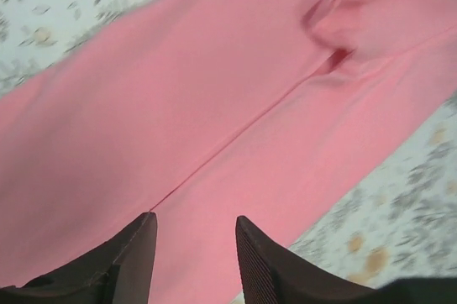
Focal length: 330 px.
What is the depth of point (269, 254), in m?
0.096
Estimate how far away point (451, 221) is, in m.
0.358
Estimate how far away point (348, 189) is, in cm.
29.7
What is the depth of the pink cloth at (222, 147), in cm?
25.6
